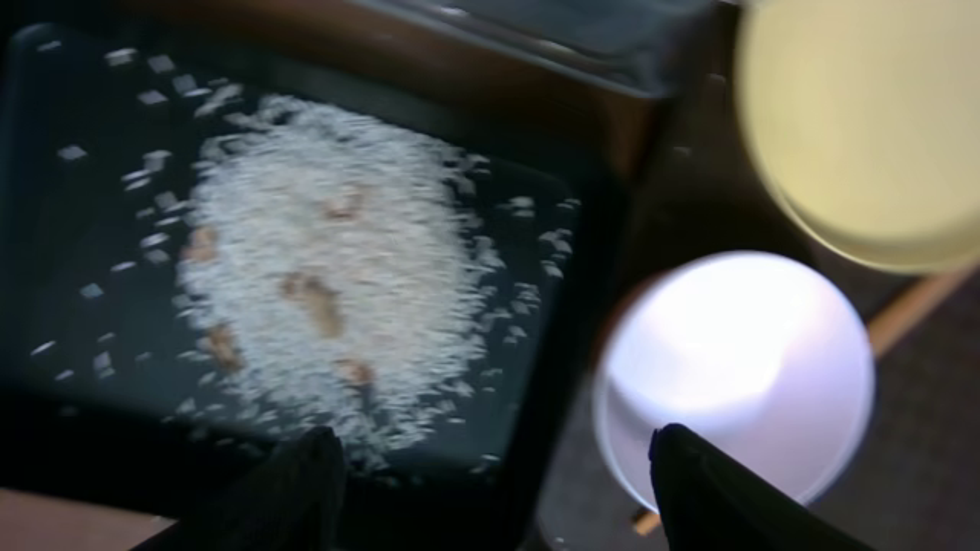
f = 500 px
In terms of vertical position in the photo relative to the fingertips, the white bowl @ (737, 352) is further up.
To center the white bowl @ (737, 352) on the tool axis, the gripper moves 122 mm right and 72 mm down.
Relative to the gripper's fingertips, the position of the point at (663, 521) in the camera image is lower.
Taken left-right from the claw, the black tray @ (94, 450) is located 180 mm left.
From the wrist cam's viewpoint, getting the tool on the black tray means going down.
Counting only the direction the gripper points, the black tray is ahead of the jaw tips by 93 mm.
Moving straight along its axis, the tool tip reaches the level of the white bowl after 136 mm.
